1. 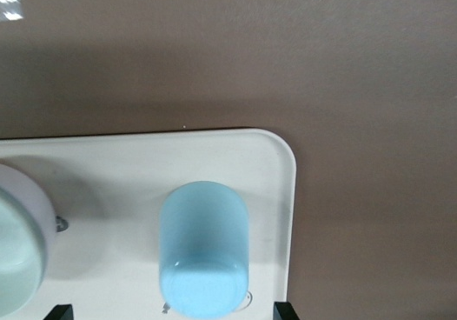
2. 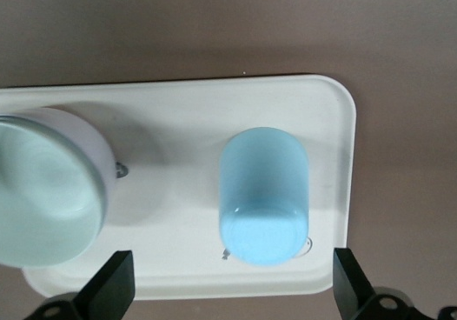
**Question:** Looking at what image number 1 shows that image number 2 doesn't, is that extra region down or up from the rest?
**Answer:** up

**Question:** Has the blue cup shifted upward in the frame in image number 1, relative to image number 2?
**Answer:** no

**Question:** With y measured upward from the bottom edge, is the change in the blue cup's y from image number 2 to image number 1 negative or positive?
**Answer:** negative

